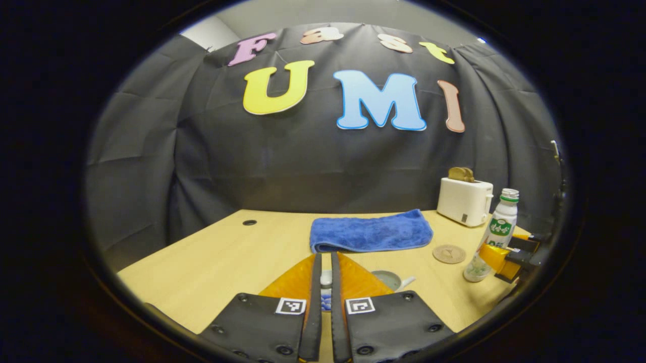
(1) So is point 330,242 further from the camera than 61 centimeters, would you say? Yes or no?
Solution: no
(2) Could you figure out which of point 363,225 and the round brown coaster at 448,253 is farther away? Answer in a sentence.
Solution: Between point 363,225 and the round brown coaster at 448,253, the more distant from the lens is point 363,225.
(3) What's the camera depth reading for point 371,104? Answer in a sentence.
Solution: Seen from the camera, point 371,104 lies at a depth of 51.6 centimeters.
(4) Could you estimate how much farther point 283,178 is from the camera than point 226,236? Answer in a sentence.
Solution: Point 283,178 is farther from the camera than point 226,236 by 21.4 centimeters.
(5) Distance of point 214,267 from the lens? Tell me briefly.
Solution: The camera is separated from point 214,267 by 23.4 centimeters.
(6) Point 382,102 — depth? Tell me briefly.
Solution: Along the camera's viewing axis, point 382,102 is 50.9 centimeters out.
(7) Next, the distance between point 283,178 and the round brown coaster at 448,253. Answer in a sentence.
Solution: As the crow flies, point 283,178 to the round brown coaster at 448,253 is 60.1 centimeters.
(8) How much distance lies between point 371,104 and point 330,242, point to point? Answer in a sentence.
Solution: Measured point to point, point 371,104 and point 330,242 are 53.6 centimeters apart.
